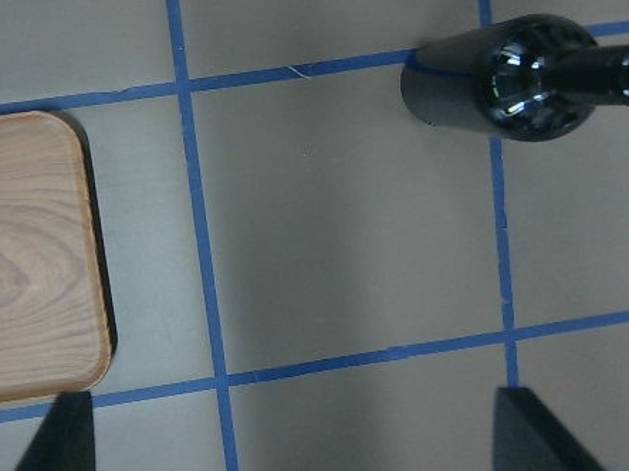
### Which vertical way does the arm shift, in its camera's picture, to aim straight at the bottle?
Up

### Is the bottle leftward or rightward of the gripper?
Right

### What's the approach-axis offset to the bottle from the fingertips?
Around 0.204 m

